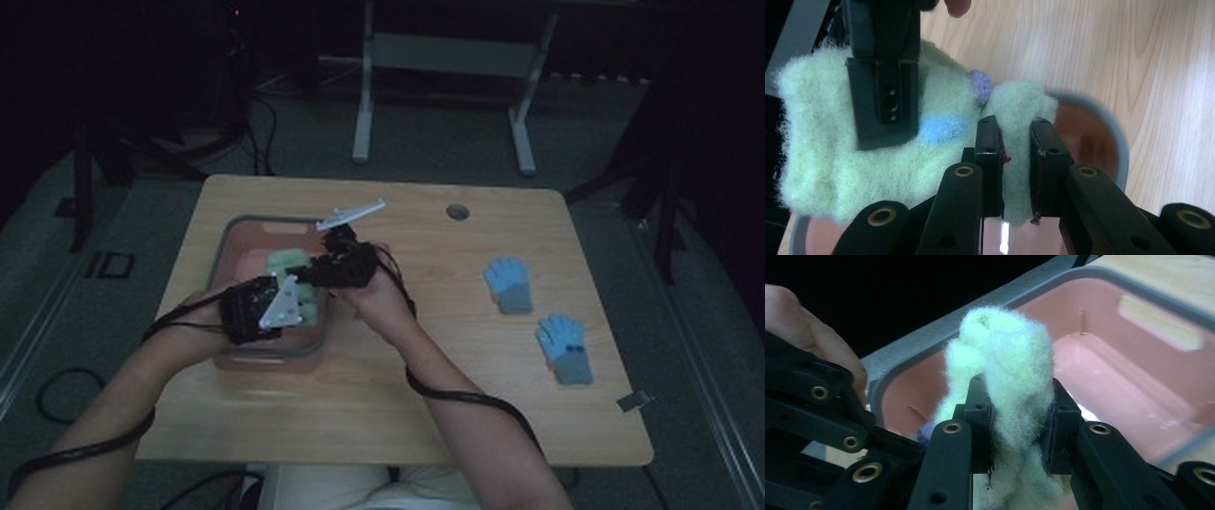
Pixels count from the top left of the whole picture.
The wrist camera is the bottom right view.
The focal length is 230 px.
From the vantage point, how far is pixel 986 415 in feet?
0.239

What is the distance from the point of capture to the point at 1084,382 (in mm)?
262

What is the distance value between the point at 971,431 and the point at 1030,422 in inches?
0.90

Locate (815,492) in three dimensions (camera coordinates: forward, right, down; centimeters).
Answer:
(8.1, -6.1, 3.9)

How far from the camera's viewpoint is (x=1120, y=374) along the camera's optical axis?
0.834 feet

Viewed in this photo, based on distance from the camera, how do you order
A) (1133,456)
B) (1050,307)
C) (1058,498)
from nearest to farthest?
(1133,456) < (1058,498) < (1050,307)

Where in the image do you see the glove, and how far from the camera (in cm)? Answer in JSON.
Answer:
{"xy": [1004, 339], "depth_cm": 7.5}

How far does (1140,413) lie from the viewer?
8.84 inches

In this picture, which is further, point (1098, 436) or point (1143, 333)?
point (1143, 333)

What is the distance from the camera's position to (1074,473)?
7.3cm

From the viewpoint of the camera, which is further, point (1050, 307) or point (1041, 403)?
point (1050, 307)

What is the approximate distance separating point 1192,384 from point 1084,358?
10.5 centimetres

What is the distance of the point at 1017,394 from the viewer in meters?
0.074

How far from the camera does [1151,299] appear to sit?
19.9 centimetres

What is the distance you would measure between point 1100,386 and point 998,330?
0.212 m

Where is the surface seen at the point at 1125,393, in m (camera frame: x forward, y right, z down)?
(0.240, 0.142, 0.012)

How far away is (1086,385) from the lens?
0.851 ft

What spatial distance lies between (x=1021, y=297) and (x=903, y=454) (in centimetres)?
20.6
